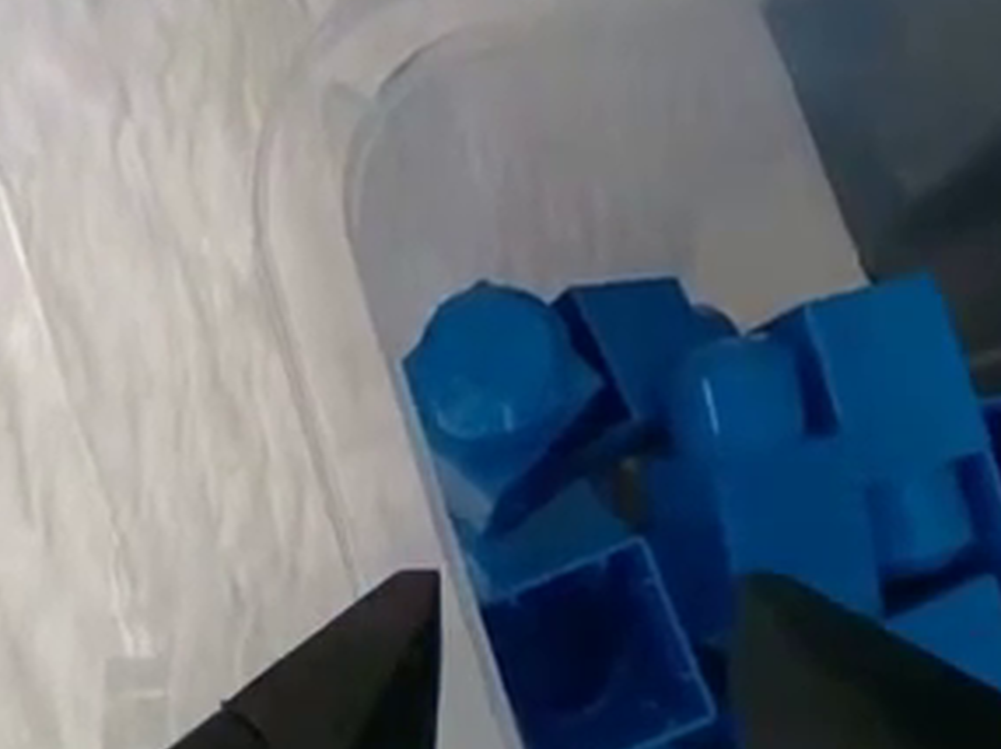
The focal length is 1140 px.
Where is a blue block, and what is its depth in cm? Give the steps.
Position in the image: (589, 642)
Opposite edges: (508, 696), (680, 627)
Apparent span = √((680 − 508)² + (696 − 627)²) = 185 px
Physical span ≈ 3.5 cm
Depth = focal length × physical span ÷ apparent span = 1140 × 3.5 ÷ 185 = 21.6 cm
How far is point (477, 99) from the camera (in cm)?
29.5
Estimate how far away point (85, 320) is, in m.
0.271
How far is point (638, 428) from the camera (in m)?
0.225
